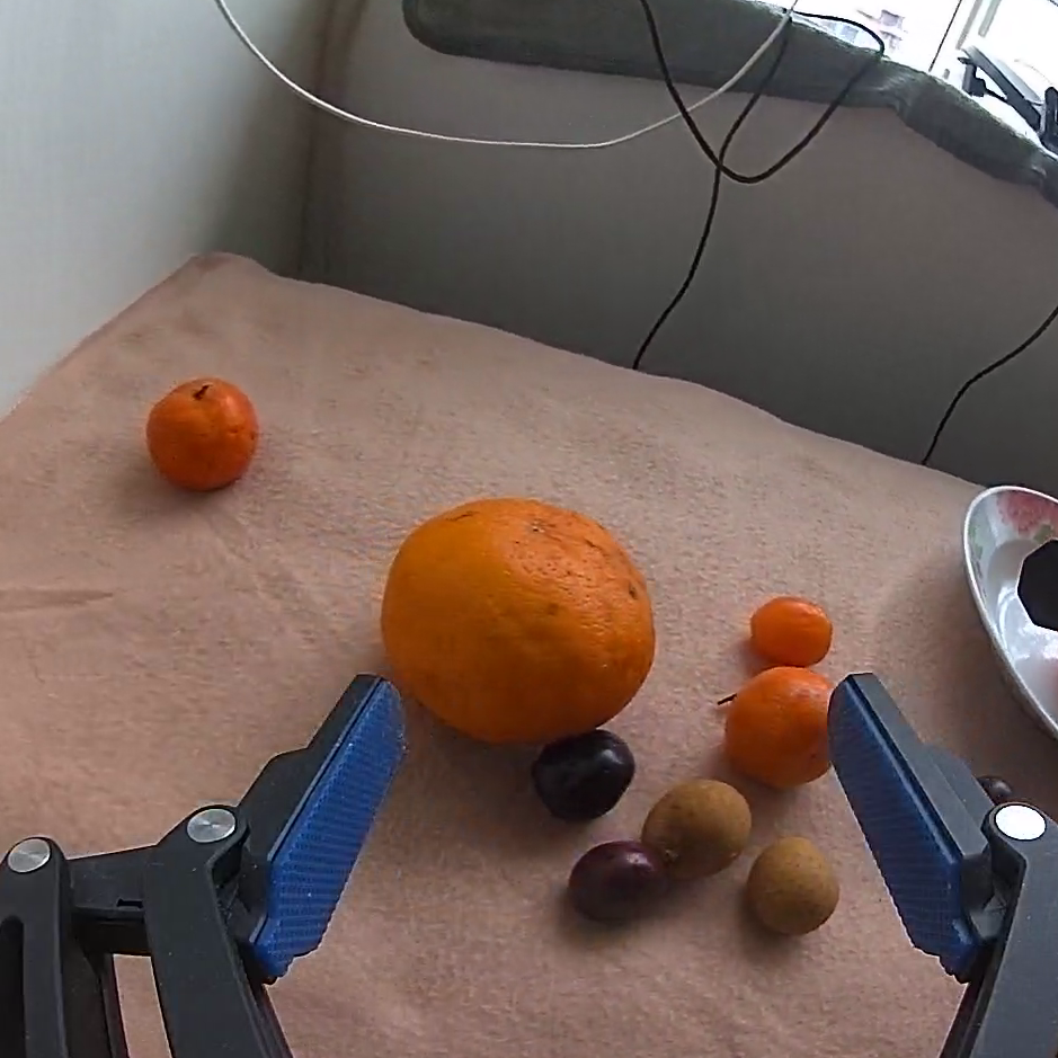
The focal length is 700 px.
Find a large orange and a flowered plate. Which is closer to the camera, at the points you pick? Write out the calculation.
Large orange: at (519, 616), depth: about 15.4 cm
Flowered plate: at (1007, 541), depth: about 30.3 cm
Depths: 15.4 < 30.3
Closer to the camera: large orange
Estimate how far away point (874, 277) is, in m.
0.434
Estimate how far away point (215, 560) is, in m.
0.193
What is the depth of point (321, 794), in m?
0.079
